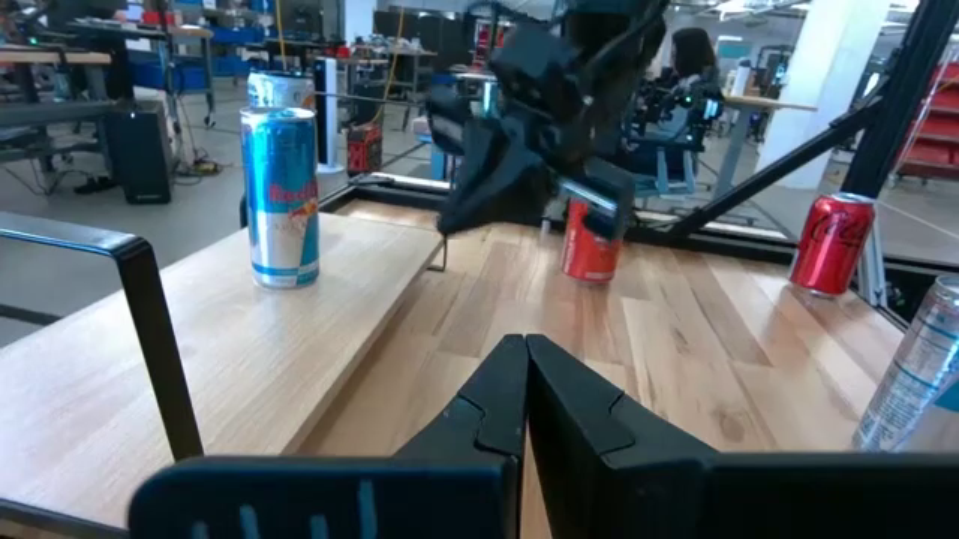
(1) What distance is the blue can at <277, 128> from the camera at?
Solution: Roughly 35.3 centimetres
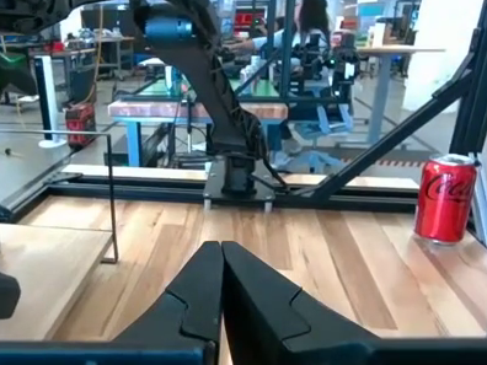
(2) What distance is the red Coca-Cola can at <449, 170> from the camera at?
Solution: Roughly 54.9 centimetres
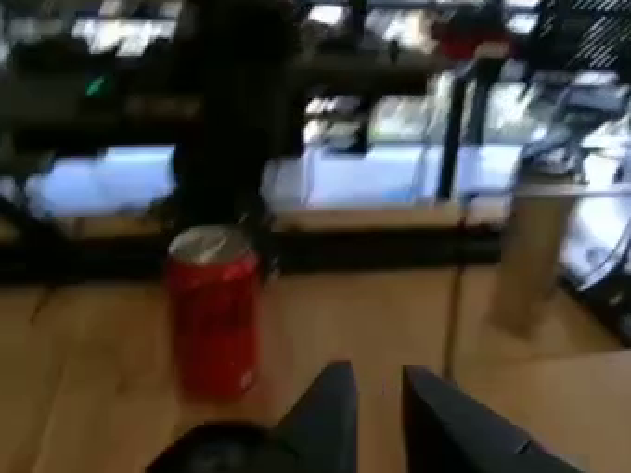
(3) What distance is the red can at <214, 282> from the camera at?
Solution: Roughly 41.4 centimetres
